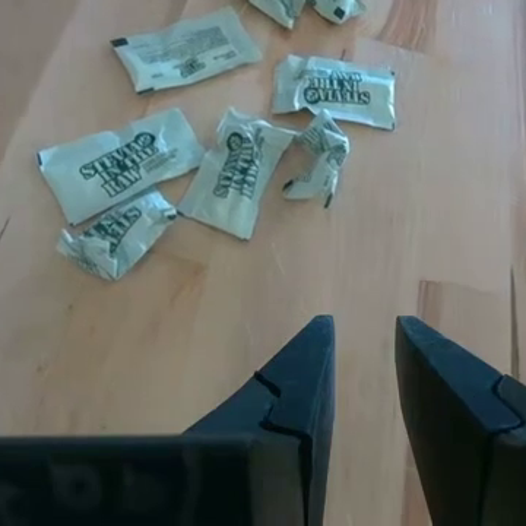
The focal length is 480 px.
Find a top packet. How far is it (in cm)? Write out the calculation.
Location: (173, 57)
Opposite edges: (128, 68), (247, 34)
Apparent span = √((247 - 128)² + (68 - 34)²) = 124 px
True span ≈ 5.9 cm
Distance = focal length × true span / apparent span = 480 × 5.9 / 124 = 22.8 cm
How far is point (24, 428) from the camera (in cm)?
15.7
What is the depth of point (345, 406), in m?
0.180
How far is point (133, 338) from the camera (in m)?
0.174
